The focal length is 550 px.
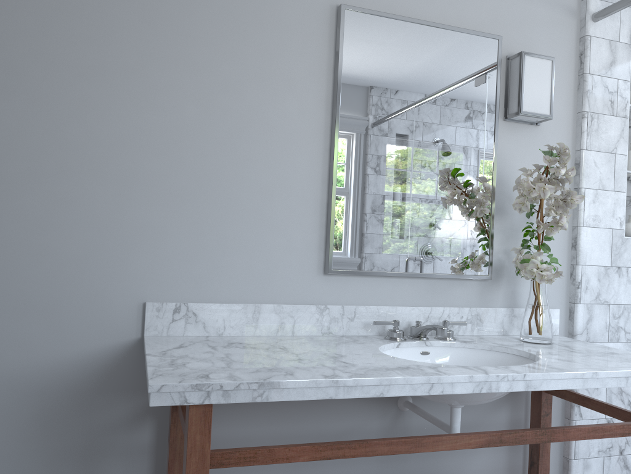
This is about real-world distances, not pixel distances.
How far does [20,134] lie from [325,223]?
1026 millimetres

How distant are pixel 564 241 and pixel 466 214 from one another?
1.68 feet

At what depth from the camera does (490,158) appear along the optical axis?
217 centimetres

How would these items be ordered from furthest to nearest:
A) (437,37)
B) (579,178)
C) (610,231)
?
(610,231)
(579,178)
(437,37)

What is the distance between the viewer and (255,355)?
1550mm

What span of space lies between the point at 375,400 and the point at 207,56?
1.37 meters

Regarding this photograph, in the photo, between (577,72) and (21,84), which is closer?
(21,84)

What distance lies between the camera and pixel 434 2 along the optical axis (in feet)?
6.99

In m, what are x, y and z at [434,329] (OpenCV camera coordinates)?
(0.41, 0.31, 1.87)

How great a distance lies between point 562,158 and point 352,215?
0.73 m

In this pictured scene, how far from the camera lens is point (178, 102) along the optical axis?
1.82m

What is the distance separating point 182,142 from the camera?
71.9 inches

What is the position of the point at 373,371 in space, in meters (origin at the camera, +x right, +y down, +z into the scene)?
(0.15, 0.35, 1.42)

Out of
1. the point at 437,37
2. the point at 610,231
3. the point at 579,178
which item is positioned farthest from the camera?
the point at 610,231

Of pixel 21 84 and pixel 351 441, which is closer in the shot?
pixel 351 441

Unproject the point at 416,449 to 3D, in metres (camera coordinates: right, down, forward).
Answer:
(0.26, 0.55, 1.43)

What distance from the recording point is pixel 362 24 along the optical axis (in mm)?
2005

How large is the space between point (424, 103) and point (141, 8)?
1.06 meters

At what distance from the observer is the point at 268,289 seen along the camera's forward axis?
1.92 m

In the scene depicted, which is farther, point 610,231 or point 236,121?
point 610,231

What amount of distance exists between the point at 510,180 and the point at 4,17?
6.19ft

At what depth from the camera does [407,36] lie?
2062 millimetres

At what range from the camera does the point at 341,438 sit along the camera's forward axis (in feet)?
6.55
